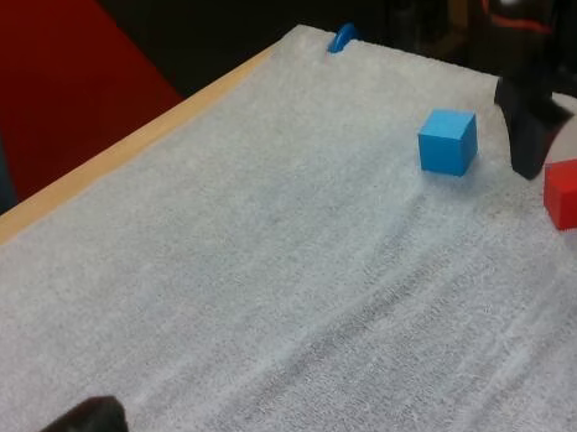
The width across the blue cube works out to 0.048 m.
The distance from the camera to the blue cube is 0.608 m.
